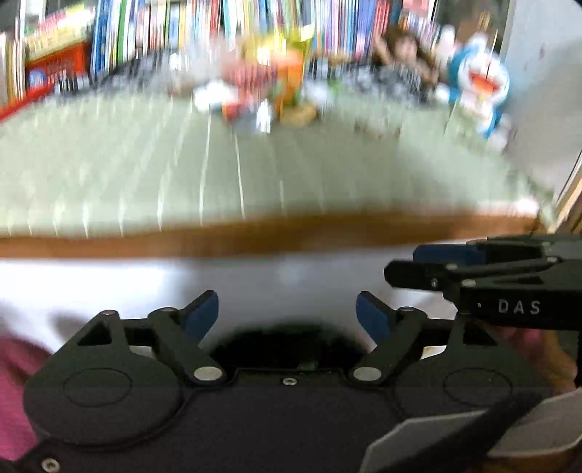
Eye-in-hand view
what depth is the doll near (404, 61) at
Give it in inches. 23.1 inches
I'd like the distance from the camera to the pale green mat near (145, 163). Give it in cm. 21.1 centimetres
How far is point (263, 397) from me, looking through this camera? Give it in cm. 5.2 centimetres
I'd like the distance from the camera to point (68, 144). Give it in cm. 23.1 centimetres
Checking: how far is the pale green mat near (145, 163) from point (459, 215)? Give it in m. 0.311 metres
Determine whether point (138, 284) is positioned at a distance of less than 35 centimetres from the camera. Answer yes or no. yes
